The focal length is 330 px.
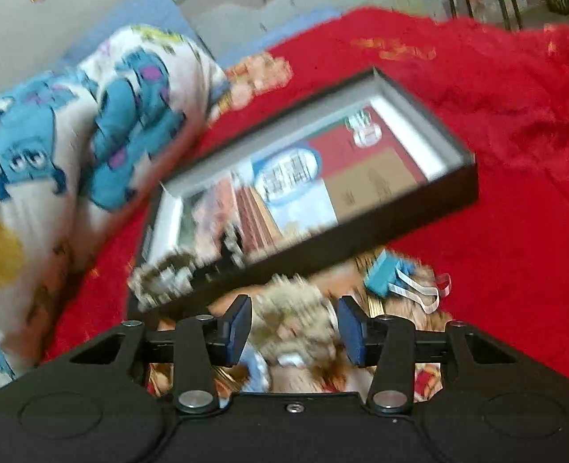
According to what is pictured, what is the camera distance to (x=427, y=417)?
0.157ft

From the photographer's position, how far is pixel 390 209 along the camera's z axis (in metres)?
0.218

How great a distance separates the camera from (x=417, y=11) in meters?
1.169

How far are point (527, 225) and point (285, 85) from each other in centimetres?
45.9

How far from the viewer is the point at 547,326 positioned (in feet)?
0.453

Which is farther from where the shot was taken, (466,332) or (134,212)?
(134,212)

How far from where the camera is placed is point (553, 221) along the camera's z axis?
0.173 m

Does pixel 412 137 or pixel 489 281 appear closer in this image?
pixel 489 281

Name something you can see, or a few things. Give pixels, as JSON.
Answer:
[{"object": "beige scrunchie", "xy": [297, 320]}]

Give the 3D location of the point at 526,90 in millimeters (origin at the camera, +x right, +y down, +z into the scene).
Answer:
(249, -144, 250)

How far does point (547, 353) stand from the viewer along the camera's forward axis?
129 millimetres

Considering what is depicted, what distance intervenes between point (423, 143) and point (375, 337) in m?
0.247

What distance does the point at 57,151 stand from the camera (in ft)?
1.271

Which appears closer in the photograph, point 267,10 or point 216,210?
point 216,210

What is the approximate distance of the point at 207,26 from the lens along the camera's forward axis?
105.6 centimetres

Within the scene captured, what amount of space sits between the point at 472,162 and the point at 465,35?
13.89 inches

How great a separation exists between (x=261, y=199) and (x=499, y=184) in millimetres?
232

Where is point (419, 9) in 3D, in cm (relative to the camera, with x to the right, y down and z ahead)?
(60.8, -100.8, 116.2)
